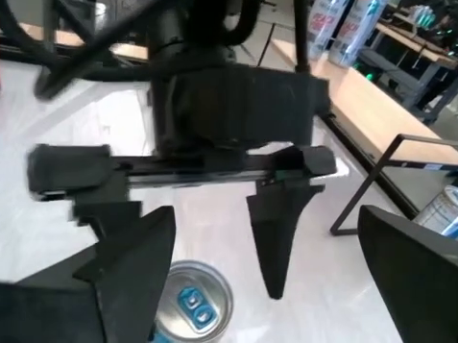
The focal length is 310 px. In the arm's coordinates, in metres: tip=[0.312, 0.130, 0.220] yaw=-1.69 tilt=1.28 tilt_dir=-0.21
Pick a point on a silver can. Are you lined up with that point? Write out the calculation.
Silver can: at (195, 307)
Where the gripper would land, going straight down: (216, 332)
Gap right in the image ≈ -0.012 m
Gap up in the image ≈ 0.010 m
Image right, in the arm's axes = (cos(yaw), sin(yaw)) = (cos(-1.69), sin(-1.69)) = (-0.119, -0.993)
Image up, in the arm's axes = (-sin(yaw), cos(yaw)) = (0.993, -0.119)
Move = gap right × image right + gap up × image up = -0.012 × (-0.119, -0.993) + 0.010 × (0.993, -0.119) = (0.011, 0.011) m
Goal = tip + move = (0.312, 0.130) + (0.011, 0.011) = (0.323, 0.141) m
Distance to move = √(0.011² + 0.011²) = 0.016 m
Lined up (within 0.02 m)? 0.016 < 0.02, so yes
